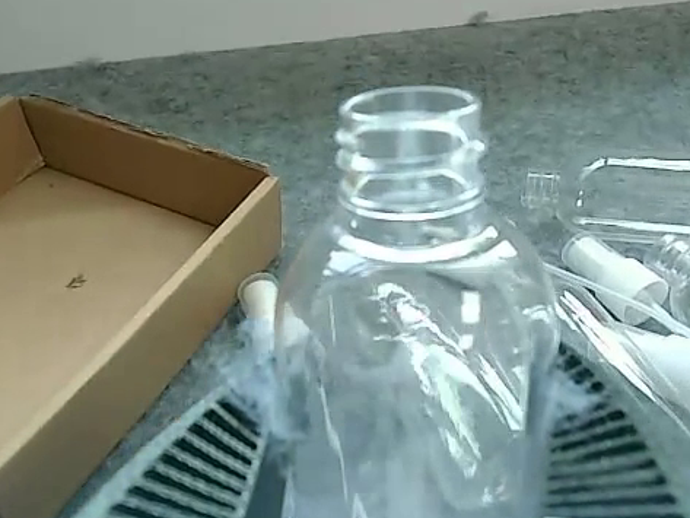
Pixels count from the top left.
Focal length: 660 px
Can you tell me whether point column 638, row 241 or point column 286, row 409 is closer to the camera?
[A] point column 638, row 241
[B] point column 286, row 409

B

Determine whether point column 97, row 368 is positioned farther from the camera than point column 298, row 413.
[A] No
[B] Yes

B

Next, the distance between point column 97, row 368 and point column 458, row 56.
[A] 0.175 m
[B] 0.322 m

B

Checking: how far is point column 286, row 409 from point column 638, row 241?
[A] 0.995 m
[B] 0.487 m
[C] 0.238 m
[D] 0.116 m

C

